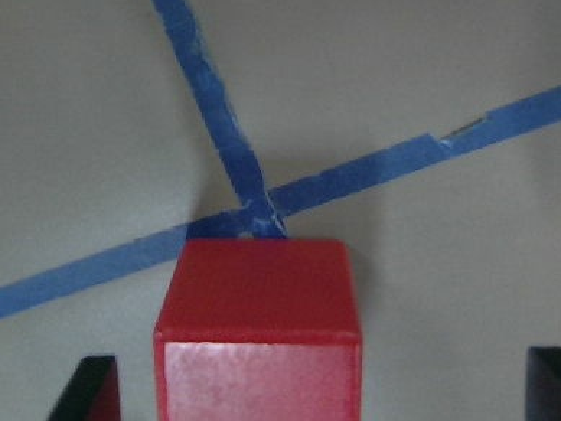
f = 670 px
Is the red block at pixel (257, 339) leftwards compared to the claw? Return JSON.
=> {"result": true}
